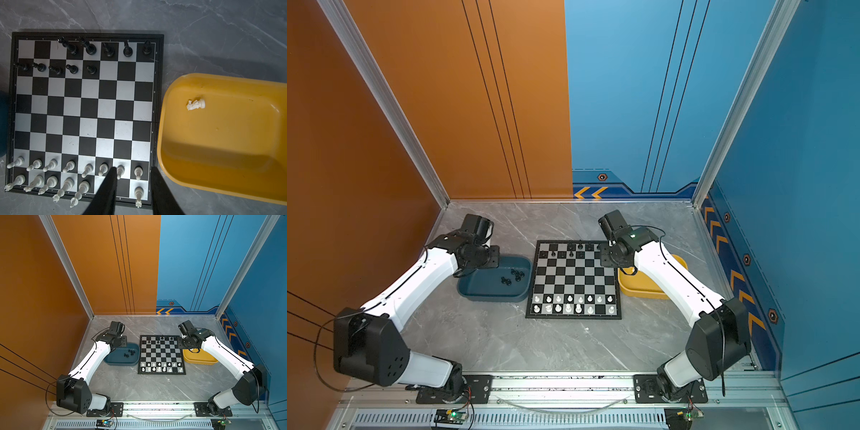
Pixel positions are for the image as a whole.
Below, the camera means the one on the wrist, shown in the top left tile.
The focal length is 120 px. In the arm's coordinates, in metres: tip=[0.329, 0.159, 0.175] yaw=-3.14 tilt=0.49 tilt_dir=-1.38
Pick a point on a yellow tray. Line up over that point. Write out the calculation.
Yellow tray: pixel (226, 139)
Where the gripper would land: (139, 132)
Error right in the image ~ 0.173 m
Error up in the image ~ -0.013 m
Image right, in the arm's axes = (cos(yaw), sin(yaw)) = (cos(-3.14), sin(-3.14)) = (-1.000, -0.002)
Image up, in the arm's axes = (-sin(yaw), cos(yaw)) = (0.002, -1.000)
Move = error right * image right + error up * image up = 0.173 * (-1.000, -0.002) + (-0.013) * (0.002, -1.000) = (-0.173, 0.013) m
Goal = tip + move = (0.329, 0.159) + (-0.173, 0.013) = (0.156, 0.172) m
Distance to move = sqrt((-0.173)**2 + 0.013**2) = 0.173 m
Lined up before the move (within 0.02 m)? 0.173 >= 0.02, so no
